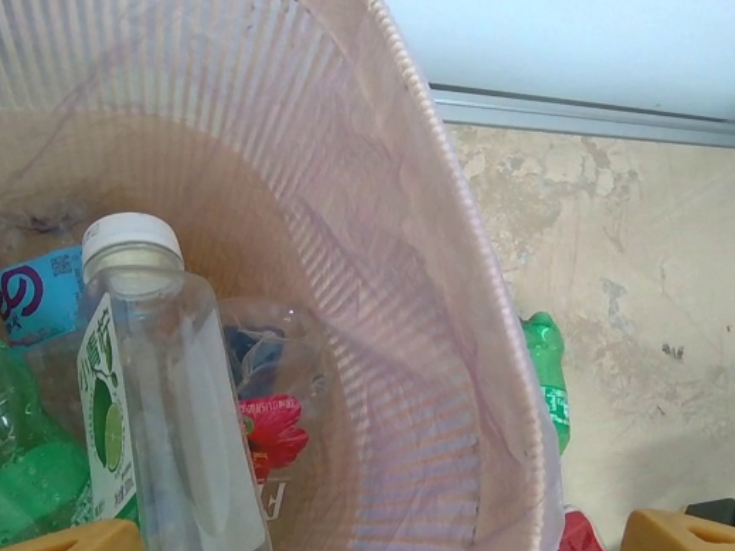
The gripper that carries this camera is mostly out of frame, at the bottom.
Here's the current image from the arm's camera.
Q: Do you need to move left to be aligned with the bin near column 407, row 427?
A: no
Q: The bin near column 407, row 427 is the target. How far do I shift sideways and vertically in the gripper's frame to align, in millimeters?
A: right by 10 mm, down by 37 mm
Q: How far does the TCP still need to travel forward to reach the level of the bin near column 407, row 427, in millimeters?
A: 84 mm
